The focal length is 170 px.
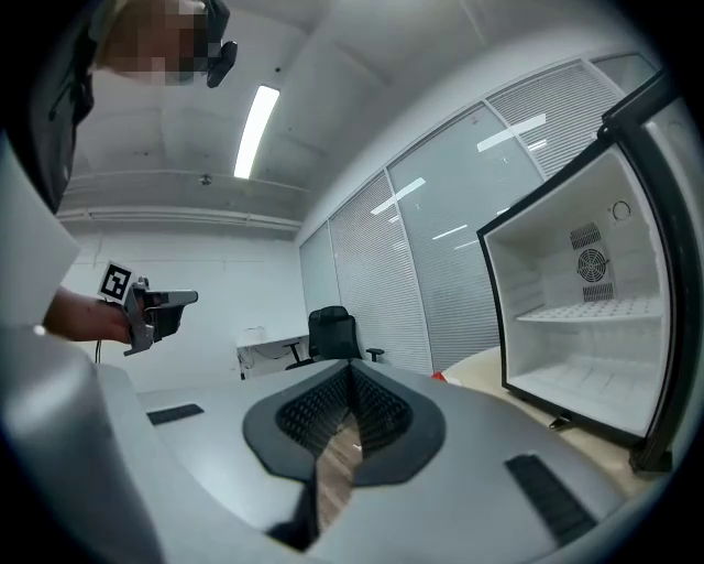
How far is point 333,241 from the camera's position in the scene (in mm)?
2256

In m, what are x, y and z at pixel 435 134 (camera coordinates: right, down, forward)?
(0.717, -1.256, 1.068)

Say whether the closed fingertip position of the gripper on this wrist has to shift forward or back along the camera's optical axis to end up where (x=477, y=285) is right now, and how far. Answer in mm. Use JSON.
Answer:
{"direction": "forward", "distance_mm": 851}

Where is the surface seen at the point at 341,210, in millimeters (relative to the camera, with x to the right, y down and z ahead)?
(-135, -934, 2120)

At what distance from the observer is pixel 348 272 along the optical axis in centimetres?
202.7

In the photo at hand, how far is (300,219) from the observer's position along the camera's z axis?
3.112 metres

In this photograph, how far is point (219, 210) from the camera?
7.427 feet

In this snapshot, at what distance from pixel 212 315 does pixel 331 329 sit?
1.995 m

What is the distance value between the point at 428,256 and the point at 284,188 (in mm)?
3119

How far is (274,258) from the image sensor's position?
298.1 centimetres

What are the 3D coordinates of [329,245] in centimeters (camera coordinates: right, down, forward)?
(-32.0, -51.6, 235.0)

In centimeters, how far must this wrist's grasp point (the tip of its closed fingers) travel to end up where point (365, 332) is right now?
176.7

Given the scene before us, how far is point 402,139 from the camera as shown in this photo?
1321mm

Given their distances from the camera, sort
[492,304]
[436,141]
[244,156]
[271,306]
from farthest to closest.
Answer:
[271,306]
[244,156]
[436,141]
[492,304]

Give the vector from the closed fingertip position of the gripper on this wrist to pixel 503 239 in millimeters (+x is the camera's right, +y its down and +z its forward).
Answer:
(435, -170, 260)

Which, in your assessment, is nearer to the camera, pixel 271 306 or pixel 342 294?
pixel 342 294

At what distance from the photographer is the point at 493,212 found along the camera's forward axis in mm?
847

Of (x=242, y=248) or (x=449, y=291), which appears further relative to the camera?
(x=242, y=248)

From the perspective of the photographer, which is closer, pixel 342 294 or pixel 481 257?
pixel 481 257

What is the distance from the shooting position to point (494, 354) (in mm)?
603

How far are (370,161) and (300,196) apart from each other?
6.556ft

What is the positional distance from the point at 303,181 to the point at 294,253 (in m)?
1.480

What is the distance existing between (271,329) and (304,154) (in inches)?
119.67

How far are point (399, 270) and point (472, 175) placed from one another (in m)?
0.953

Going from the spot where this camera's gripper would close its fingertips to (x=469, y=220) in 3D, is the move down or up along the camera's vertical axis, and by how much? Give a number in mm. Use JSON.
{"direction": "up", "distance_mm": 471}

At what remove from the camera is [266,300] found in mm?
2675

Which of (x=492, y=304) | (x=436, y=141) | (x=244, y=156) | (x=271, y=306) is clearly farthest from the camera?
(x=271, y=306)
